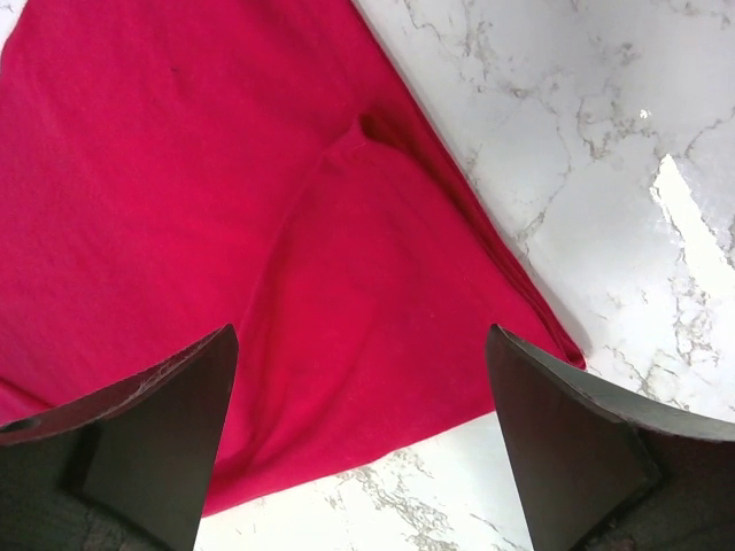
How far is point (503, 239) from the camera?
0.182 metres

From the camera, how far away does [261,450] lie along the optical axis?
294 millimetres

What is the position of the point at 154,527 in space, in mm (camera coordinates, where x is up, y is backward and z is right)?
(-52, -91, -43)

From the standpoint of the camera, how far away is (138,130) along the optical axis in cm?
24.1

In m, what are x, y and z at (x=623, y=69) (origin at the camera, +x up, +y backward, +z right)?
(0.068, -0.145, 0.084)

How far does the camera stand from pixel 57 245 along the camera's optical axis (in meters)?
0.311

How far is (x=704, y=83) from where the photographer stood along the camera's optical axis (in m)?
0.137

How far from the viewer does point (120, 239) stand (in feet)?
0.925

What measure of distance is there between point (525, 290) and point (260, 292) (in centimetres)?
13.8

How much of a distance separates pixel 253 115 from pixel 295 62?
0.033 m

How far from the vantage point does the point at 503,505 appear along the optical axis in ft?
0.778

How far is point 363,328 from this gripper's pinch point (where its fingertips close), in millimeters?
79

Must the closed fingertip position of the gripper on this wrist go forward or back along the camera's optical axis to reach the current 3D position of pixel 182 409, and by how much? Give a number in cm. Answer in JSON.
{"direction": "back", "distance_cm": 4.4}

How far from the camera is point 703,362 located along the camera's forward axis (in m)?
0.168

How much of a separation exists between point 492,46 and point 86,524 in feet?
0.569

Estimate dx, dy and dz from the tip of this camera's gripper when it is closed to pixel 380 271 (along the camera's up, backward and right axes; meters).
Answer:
(0.023, -0.062, 0.009)

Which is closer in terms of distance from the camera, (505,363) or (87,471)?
(87,471)

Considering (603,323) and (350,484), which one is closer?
(603,323)

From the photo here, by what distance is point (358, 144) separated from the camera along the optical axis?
0.188 metres

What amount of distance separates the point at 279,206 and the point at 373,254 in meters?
0.054

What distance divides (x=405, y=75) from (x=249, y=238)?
0.379 ft

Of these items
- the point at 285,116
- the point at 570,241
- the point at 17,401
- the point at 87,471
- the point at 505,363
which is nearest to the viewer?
the point at 87,471

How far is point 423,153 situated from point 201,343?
0.111 metres

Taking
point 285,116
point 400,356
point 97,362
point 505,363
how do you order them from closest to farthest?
point 505,363
point 285,116
point 400,356
point 97,362

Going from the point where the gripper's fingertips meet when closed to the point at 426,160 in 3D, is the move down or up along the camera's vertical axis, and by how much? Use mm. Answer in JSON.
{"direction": "up", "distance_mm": 68}

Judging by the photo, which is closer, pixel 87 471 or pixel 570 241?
pixel 87 471

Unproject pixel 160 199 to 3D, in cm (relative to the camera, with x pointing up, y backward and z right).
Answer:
(4.4, -25.4, -11.7)
